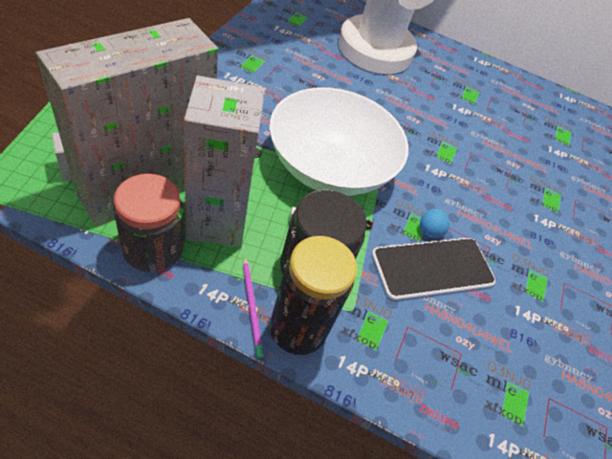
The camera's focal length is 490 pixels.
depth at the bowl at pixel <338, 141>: 0.76 m
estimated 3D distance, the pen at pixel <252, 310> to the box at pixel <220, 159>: 0.18 m
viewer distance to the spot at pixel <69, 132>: 0.48 m
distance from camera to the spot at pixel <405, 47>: 0.90 m
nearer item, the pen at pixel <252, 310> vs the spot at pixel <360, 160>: The pen at pixel <252, 310>
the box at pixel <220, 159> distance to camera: 0.49 m
